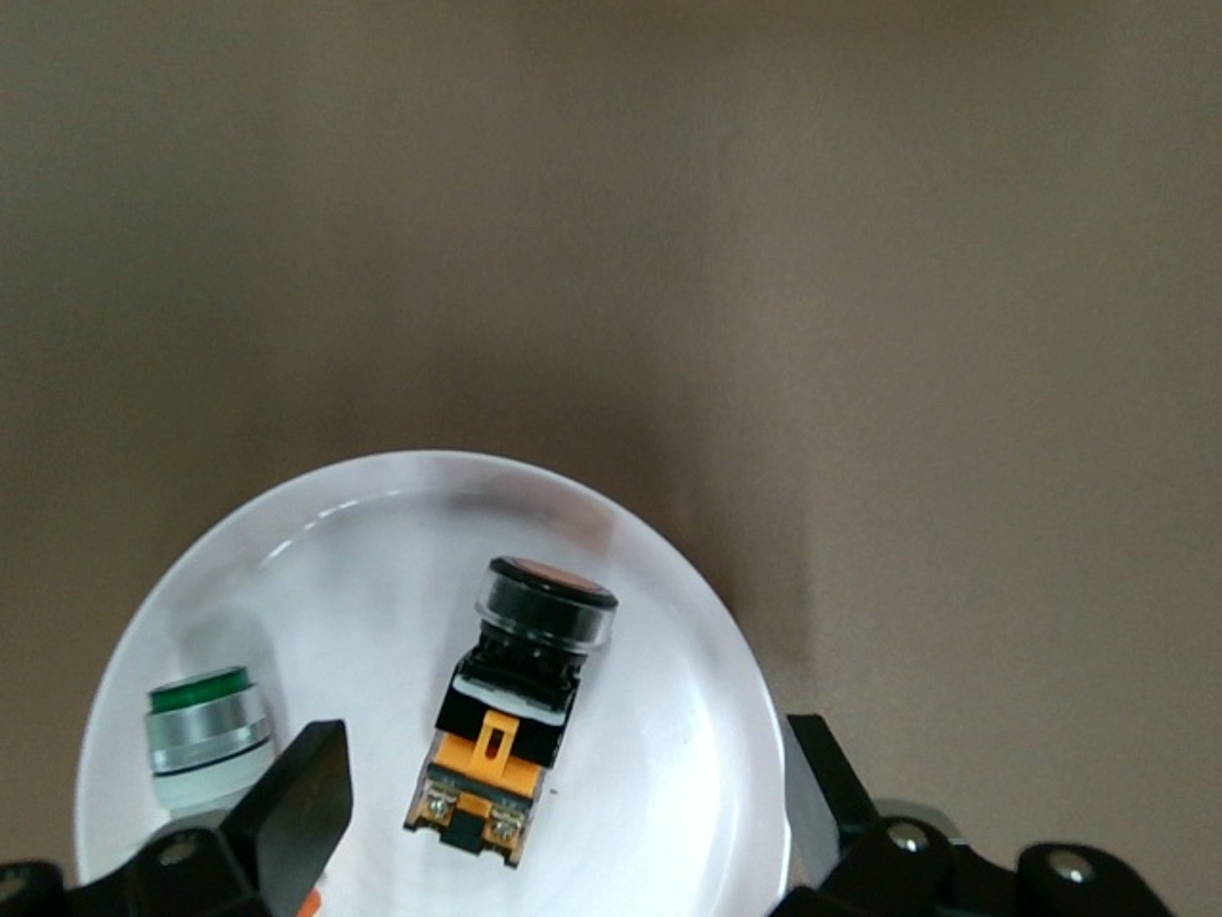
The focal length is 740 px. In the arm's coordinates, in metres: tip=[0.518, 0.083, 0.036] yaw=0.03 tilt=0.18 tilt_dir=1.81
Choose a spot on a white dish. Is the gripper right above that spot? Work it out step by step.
White dish: at (667, 574)
Spot straight below the gripper: (570, 720)
Gap right in the picture ~ 0.024 m
Gap up in the picture ~ 0.031 m
Picture right, in the arm's axes = (cos(yaw), sin(yaw)) = (cos(0.03), sin(0.03)) = (1.000, 0.030)
Picture up, in the arm's axes = (-sin(yaw), cos(yaw)) = (-0.030, 1.000)
Move = gap right * picture right + gap up * picture up = 0.024 * (1.000, 0.030) + 0.031 * (-0.030, 1.000) = (0.023, 0.032) m
Goal = tip + move = (0.518, 0.083) + (0.023, 0.032) = (0.541, 0.115) m
Length of the move = sqrt(0.023**2 + 0.032**2) = 0.039 m
Lined up (within 0.02 m)? 0.039 >= 0.02, so no
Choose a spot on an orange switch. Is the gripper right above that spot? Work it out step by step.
Orange switch: at (508, 725)
Spot straight below the gripper: (570, 720)
Gap right in the picture ~ -0.014 m
Gap up in the picture ~ -0.001 m
Picture right, in the arm's axes = (cos(yaw), sin(yaw)) = (cos(0.03), sin(0.03)) = (1.000, 0.030)
Picture up, in the arm's axes = (-sin(yaw), cos(yaw)) = (-0.030, 1.000)
Move = gap right * picture right + gap up * picture up = -0.014 * (1.000, 0.030) + (-0.001) * (-0.030, 1.000) = (-0.014, -0.001) m
Goal = tip + move = (0.518, 0.083) + (-0.014, -0.001) = (0.504, 0.082) m
Length of the move = sqrt((-0.014)**2 + (-0.001)**2) = 0.014 m
Lined up (within 0.02 m)? 0.014 < 0.02, so yes
